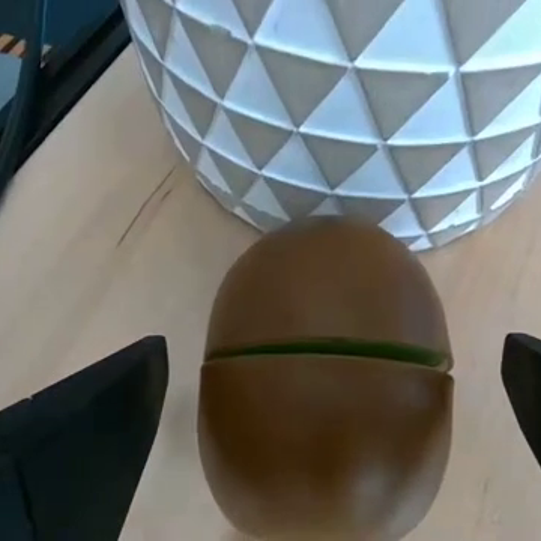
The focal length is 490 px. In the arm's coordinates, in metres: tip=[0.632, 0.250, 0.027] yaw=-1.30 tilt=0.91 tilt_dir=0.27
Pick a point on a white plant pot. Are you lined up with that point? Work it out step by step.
White plant pot: pixel (383, 105)
Spot straight below the gripper: (343, 358)
Gap right in the image ≈ 0.005 m
Gap up in the image ≈ 0.032 m
Image right, in the arm's axes = (cos(yaw), sin(yaw)) = (cos(-1.30), sin(-1.30)) = (0.267, -0.964)
Image up, in the arm's axes = (-sin(yaw), cos(yaw)) = (0.964, 0.267)
Move = gap right · image right + gap up · image up = 0.005 · (0.267, -0.964) + 0.032 · (0.964, 0.267) = (0.032, 0.004) m
Goal = tip + move = (0.632, 0.250) + (0.032, 0.004) = (0.664, 0.254) m
Distance to move = √(0.032² + 0.004²) = 0.032 m
Lined up (within 0.02 m)? 0.032 ≥ 0.02, so no
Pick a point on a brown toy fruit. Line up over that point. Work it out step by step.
Brown toy fruit: pixel (323, 368)
Spot straight below the gripper: (343, 358)
Gap right in the image ≈ -0.006 m
Gap up in the image ≈ -0.012 m
Image right, in the arm's axes = (cos(yaw), sin(yaw)) = (cos(-1.30), sin(-1.30)) = (0.267, -0.964)
Image up, in the arm's axes = (-sin(yaw), cos(yaw)) = (0.964, 0.267)
Move = gap right · image right + gap up · image up = -0.006 · (0.267, -0.964) + (-0.012) · (0.964, 0.267) = (-0.013, 0.003) m
Goal = tip + move = (0.632, 0.250) + (-0.013, 0.003) = (0.619, 0.253) m
Distance to move = √((-0.013)² + 0.003²) = 0.013 m
Already lined up (within 0.02 m)? 0.013 < 0.02, so yes
